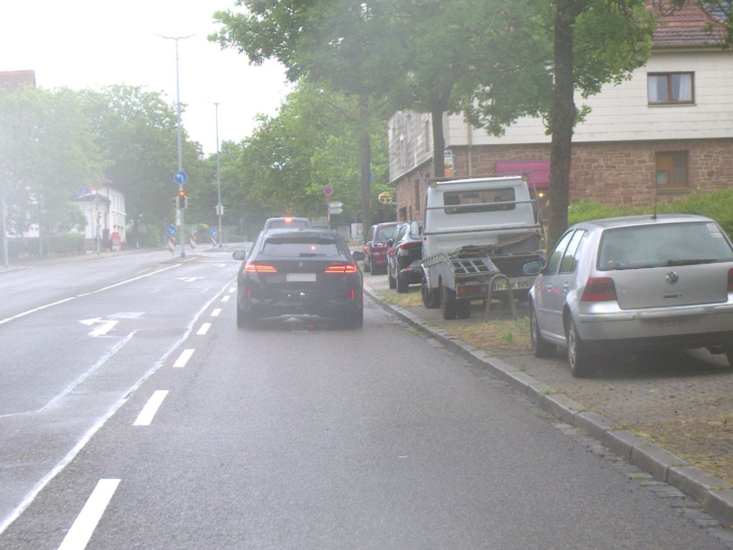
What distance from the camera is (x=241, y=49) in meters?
35.8

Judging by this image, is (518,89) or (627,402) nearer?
(627,402)

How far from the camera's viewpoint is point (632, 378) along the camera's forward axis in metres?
16.7

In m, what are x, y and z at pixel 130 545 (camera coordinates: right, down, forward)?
(-1.11, 1.27, 8.68)

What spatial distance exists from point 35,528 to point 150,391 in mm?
8040

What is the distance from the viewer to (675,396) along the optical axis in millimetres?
15234

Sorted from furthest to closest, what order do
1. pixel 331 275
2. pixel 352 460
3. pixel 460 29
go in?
pixel 460 29, pixel 331 275, pixel 352 460

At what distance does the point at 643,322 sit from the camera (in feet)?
53.3

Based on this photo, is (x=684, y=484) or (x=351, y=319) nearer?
(x=684, y=484)

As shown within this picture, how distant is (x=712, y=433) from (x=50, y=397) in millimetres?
6605

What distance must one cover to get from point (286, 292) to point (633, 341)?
10.8 meters

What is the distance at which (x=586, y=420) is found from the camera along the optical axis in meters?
14.0

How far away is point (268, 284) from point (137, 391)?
9550mm

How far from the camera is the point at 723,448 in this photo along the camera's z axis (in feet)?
39.3

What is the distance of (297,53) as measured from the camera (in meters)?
36.0

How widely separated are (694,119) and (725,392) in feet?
146

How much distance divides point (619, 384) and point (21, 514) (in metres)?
7.77

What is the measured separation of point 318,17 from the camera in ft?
113

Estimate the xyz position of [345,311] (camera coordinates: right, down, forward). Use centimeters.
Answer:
(-31, 51, 2662)

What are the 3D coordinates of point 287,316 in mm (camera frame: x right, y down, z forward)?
(-1186, 623, 27497)

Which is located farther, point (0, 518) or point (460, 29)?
point (460, 29)

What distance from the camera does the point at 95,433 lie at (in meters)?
13.6

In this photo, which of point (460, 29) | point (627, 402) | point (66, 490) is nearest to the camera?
point (66, 490)
